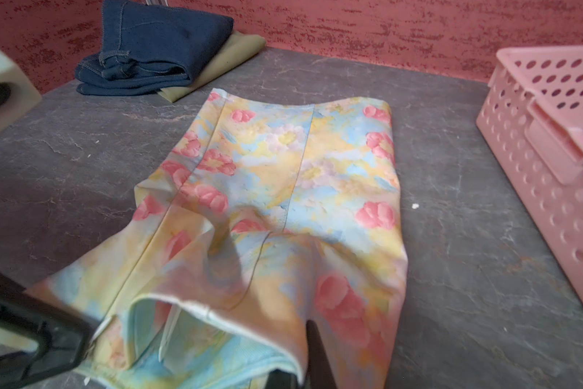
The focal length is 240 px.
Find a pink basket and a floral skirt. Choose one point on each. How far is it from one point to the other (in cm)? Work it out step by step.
Pink basket: at (562, 122), depth ≈ 18.3 cm
Floral skirt: at (303, 179), depth ≈ 25.4 cm
Difference in the image plane ≈ 19.5 cm
Depth difference = 25.4 - 18.3 = 7.1 cm
Straight-line distance = √(difference in the image plane² + depth difference²) = √(19.5² + 7.1²) = 20.8 cm
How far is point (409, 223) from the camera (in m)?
0.236
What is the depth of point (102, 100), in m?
0.426
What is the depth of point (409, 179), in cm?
27.0
